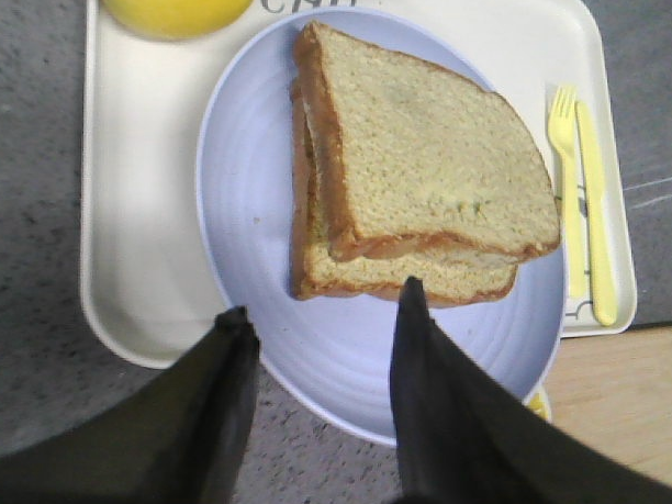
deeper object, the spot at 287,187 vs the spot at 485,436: The spot at 287,187
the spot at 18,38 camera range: 8.7 inches
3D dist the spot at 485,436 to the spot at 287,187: 7.7 inches
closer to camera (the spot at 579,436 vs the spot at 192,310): The spot at 192,310
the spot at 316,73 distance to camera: 8.9 inches
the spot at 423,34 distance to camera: 12.0 inches
